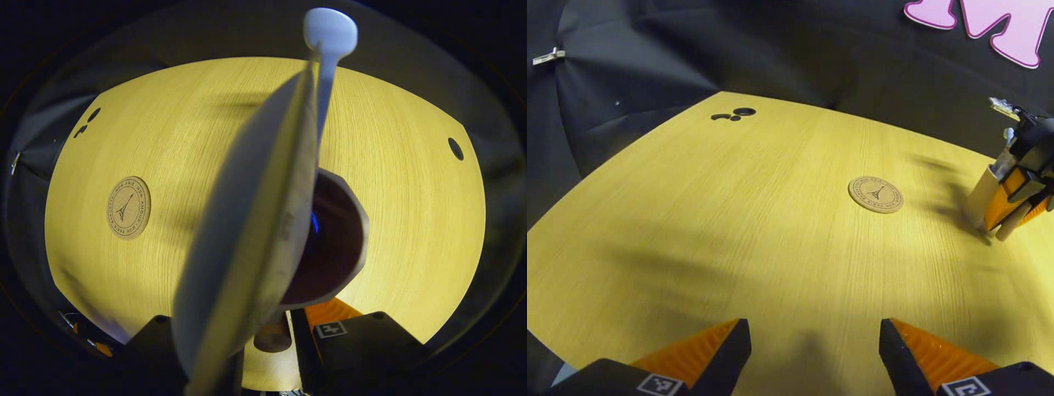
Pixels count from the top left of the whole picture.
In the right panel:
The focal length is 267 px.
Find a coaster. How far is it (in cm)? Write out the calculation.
Location: (875, 194)
Edge pixels: (848, 183), (902, 205)
Apparent size = √((902 - 848)² + (205 - 183)²) = 58 px
Physical size ≈ 9.6 cm
Depth = focal length · physical size / apparent size = 267 · 9.6 / 58 = 44.2 cm
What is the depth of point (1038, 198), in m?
0.296
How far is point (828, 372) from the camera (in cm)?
20.1
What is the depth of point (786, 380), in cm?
18.7
